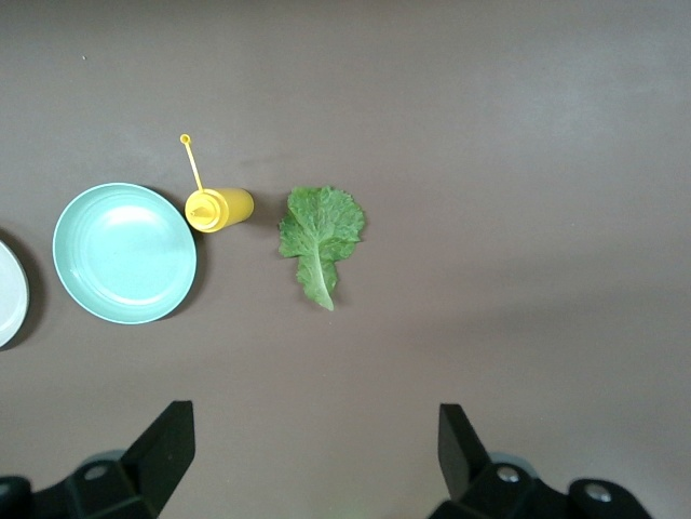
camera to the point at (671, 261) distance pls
Roughly 0.609 meters
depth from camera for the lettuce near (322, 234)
Roughly 0.579 meters
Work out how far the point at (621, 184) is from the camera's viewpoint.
Roughly 0.591 meters
